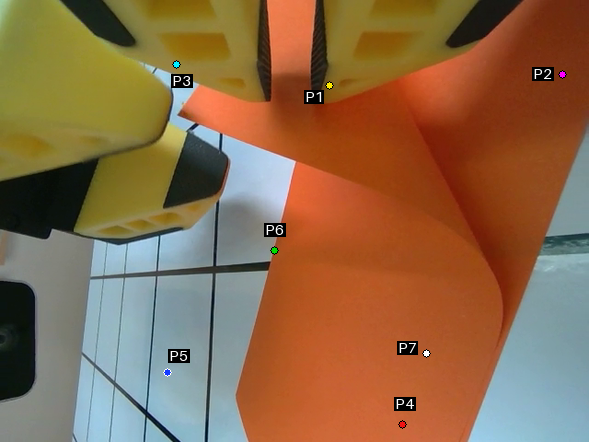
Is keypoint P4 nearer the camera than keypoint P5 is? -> yep
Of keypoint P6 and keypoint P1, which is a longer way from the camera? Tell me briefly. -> Keypoint P6.
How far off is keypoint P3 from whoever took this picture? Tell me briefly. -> 7.1 cm.
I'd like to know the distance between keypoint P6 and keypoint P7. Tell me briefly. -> 7.8 cm or so.
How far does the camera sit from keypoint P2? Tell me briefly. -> Close to 7.9 cm.
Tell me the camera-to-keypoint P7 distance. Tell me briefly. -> The camera is 9.6 cm from keypoint P7.
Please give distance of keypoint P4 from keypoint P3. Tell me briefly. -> My estimate is 10.5 cm.
